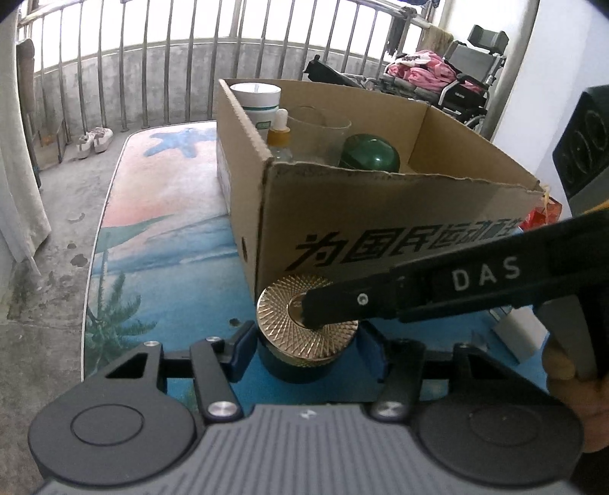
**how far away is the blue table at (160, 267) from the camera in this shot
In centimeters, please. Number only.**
21.1

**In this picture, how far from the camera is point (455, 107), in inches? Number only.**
46.7

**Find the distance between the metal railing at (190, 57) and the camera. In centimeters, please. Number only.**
134.0

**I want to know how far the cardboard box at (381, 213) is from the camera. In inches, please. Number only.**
6.3

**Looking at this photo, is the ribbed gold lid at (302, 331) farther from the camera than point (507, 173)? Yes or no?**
no

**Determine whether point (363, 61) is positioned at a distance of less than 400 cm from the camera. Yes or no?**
yes

